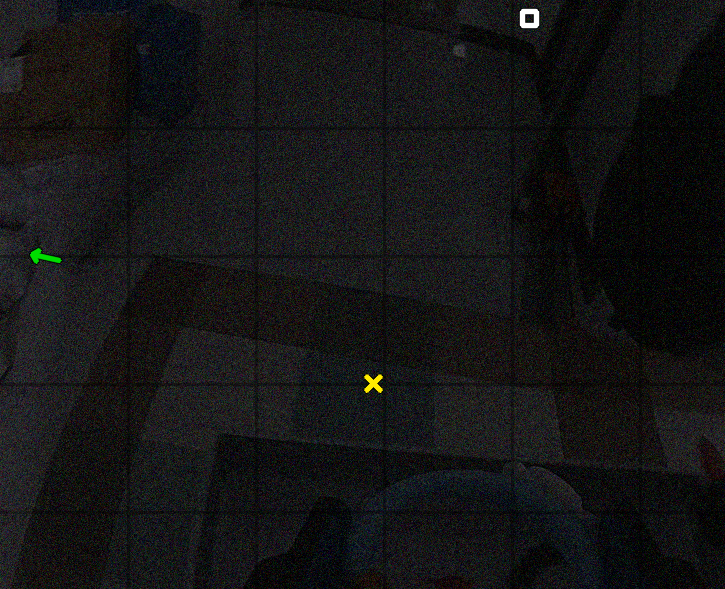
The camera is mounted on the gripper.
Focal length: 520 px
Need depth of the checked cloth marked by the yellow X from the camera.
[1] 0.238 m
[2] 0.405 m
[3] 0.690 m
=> 1
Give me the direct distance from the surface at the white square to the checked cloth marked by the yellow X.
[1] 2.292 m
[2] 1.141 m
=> 1
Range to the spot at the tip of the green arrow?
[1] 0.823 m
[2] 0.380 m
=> 1
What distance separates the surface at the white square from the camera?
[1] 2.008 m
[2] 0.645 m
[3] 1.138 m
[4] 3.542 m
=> 1
